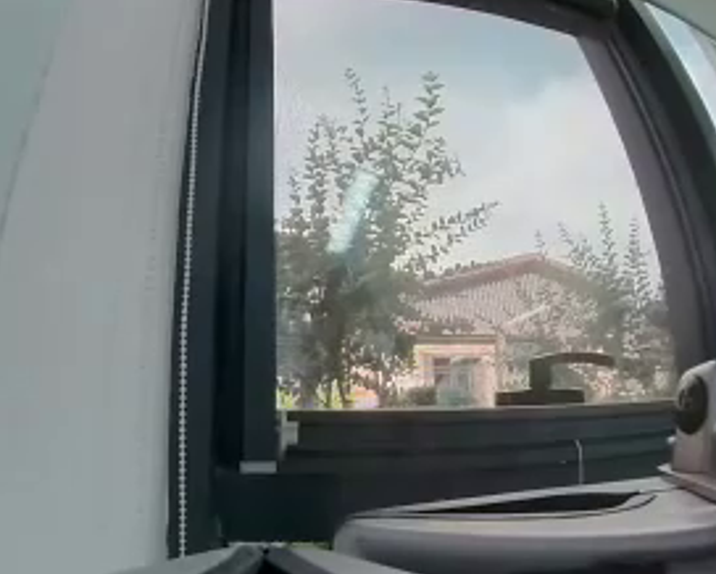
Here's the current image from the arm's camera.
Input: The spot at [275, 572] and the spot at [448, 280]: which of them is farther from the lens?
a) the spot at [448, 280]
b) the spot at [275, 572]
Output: a) the spot at [448, 280]
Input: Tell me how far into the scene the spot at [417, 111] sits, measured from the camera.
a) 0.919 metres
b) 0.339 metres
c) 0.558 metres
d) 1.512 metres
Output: c) 0.558 metres
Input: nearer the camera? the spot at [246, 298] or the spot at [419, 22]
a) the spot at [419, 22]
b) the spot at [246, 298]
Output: b) the spot at [246, 298]
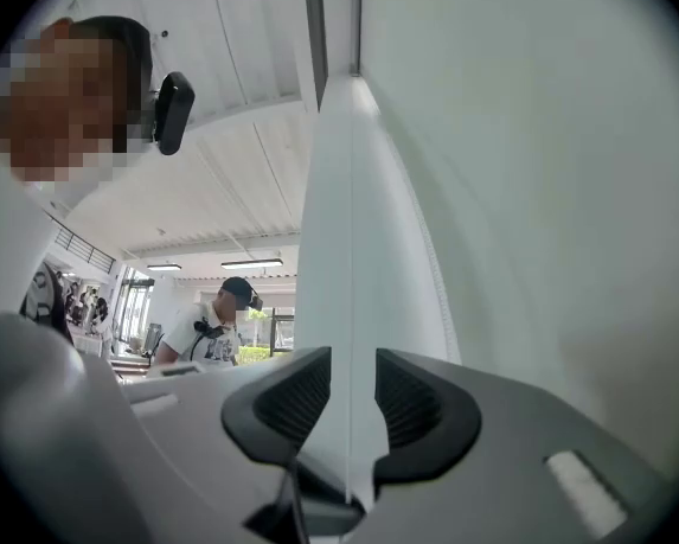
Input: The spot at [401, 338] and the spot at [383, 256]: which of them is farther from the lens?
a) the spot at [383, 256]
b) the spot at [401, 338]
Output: a) the spot at [383, 256]
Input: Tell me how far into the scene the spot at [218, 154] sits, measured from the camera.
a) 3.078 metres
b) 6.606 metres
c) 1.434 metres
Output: c) 1.434 metres
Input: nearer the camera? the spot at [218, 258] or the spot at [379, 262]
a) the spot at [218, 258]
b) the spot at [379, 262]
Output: b) the spot at [379, 262]
